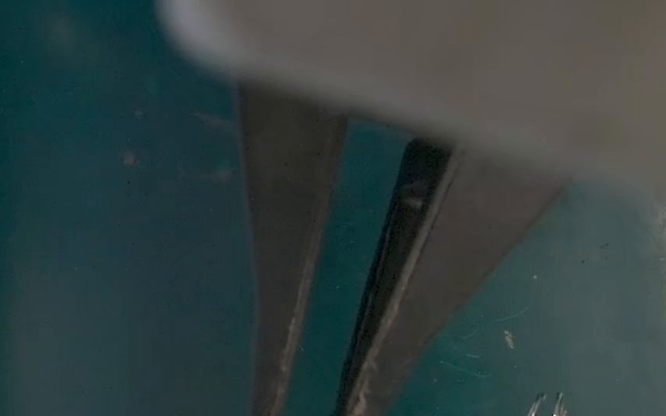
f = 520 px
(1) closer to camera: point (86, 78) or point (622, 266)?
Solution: point (622, 266)
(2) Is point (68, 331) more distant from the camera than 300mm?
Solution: Yes.
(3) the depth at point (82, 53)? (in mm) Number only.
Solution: 538
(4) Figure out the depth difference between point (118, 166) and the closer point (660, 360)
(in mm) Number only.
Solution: 166
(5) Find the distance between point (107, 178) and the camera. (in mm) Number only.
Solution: 495
